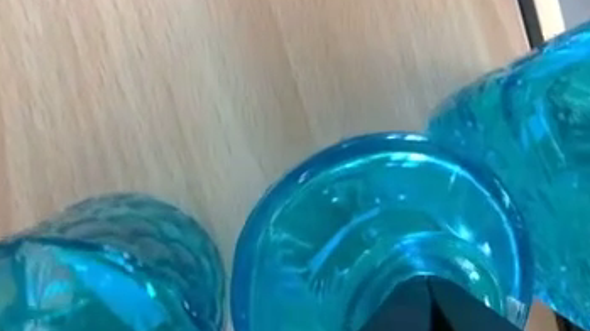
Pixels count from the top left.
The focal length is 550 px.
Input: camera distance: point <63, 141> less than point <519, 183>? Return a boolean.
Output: False
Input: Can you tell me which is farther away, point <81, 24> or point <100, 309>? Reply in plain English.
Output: Point <81, 24> sits farther back.
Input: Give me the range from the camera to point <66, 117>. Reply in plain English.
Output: It's roughly 0.186 meters from the lens.
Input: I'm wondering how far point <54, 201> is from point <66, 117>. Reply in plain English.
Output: roughly 0.027 meters
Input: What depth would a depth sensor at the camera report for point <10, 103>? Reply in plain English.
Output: The depth is 0.184 meters.
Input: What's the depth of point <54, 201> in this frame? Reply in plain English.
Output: The depth is 0.187 meters.
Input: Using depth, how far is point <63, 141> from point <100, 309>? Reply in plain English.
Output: I'd say 0.097 meters.
